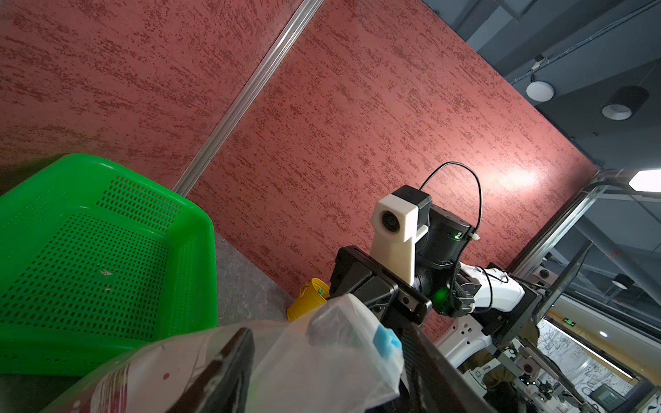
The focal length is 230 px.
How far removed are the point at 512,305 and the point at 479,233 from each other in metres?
0.399

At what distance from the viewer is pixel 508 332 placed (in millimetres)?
450

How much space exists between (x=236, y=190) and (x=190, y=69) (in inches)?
14.47

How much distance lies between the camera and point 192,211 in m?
0.553

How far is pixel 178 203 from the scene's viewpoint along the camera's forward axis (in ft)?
1.774

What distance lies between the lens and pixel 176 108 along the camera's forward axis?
0.547m

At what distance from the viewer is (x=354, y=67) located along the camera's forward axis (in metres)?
0.743

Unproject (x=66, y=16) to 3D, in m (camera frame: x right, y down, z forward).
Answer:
(-0.333, -0.225, 0.294)

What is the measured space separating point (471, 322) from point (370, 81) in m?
0.677

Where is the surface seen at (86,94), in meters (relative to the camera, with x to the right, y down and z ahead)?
(-0.388, -0.166, 0.371)

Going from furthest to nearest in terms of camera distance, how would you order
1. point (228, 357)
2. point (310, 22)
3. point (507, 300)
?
point (310, 22) → point (507, 300) → point (228, 357)

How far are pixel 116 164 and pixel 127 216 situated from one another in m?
0.104

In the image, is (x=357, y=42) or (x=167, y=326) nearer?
(x=167, y=326)

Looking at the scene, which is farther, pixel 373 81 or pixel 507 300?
pixel 373 81

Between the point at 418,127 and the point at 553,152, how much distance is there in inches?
17.26

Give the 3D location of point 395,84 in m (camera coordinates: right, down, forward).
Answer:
(0.217, -0.363, 0.743)

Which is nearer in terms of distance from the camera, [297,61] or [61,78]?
[61,78]

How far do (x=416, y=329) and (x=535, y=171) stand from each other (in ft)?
3.058

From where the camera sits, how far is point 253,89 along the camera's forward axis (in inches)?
29.15

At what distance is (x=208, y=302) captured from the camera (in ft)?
1.208

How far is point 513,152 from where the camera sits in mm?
749

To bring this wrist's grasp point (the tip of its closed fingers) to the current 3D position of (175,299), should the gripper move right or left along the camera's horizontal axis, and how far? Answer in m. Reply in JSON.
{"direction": "left", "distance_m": 0.279}

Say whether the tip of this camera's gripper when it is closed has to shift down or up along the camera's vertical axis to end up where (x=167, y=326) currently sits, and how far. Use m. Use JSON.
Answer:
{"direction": "down", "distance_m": 0.137}

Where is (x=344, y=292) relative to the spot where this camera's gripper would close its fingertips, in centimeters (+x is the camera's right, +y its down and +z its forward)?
(1.4, 2.0, 10.4)

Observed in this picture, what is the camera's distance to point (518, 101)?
73.3 cm

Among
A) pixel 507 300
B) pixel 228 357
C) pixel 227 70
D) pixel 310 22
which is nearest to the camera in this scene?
pixel 228 357

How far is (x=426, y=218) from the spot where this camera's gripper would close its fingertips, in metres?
0.150
